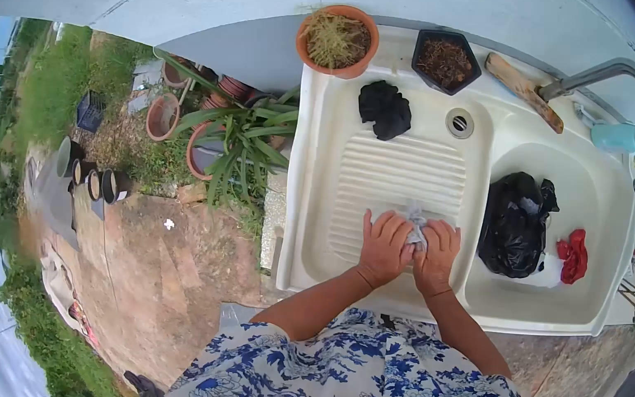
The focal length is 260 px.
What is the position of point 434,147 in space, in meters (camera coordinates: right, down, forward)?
(0.248, -0.111, 0.494)

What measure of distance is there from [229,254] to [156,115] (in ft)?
4.03

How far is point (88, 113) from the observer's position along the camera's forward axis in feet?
6.44

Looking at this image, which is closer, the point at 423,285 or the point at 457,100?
the point at 423,285

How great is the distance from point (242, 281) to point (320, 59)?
1.57 meters

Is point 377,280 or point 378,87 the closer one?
point 377,280

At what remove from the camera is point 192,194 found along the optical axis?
1.59 meters

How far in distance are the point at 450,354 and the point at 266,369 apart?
25.9cm

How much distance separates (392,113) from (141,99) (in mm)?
2276

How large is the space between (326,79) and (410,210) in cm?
31.0

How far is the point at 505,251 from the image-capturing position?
0.49 m

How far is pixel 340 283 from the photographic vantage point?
0.41 m

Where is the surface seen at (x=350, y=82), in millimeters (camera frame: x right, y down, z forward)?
(74, -249, 506)

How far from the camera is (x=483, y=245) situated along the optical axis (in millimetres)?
518

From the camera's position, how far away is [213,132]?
3.521 feet

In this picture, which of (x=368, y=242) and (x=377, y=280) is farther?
(x=368, y=242)

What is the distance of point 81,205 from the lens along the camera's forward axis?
2282mm

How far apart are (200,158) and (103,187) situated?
1218 millimetres

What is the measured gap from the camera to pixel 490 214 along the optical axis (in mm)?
502

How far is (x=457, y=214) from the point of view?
48.7 cm

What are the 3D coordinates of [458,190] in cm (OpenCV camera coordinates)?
(30.3, -2.2, 48.9)
